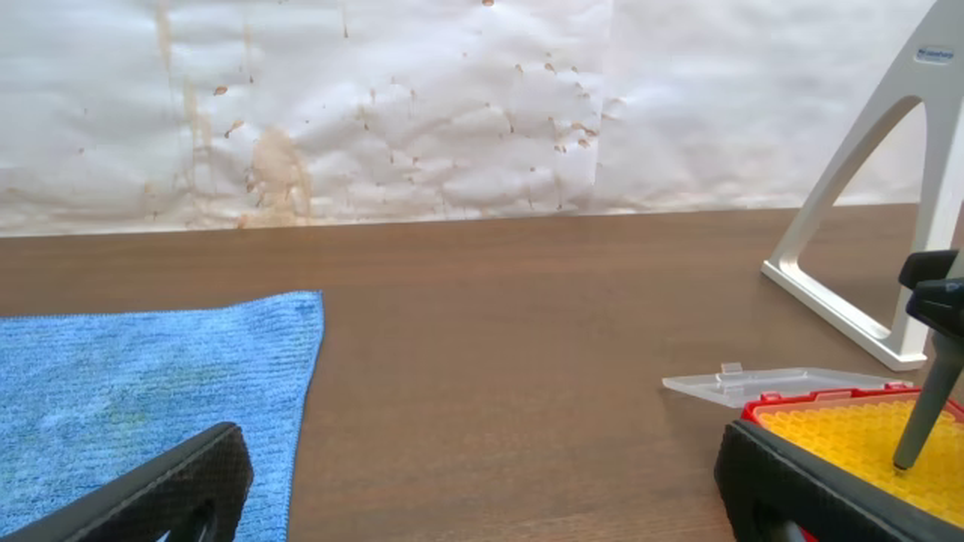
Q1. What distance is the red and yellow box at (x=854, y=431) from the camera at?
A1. 0.250 m

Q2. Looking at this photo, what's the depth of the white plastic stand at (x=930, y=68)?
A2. 0.348 m

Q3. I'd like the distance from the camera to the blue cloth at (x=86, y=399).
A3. 0.333 m

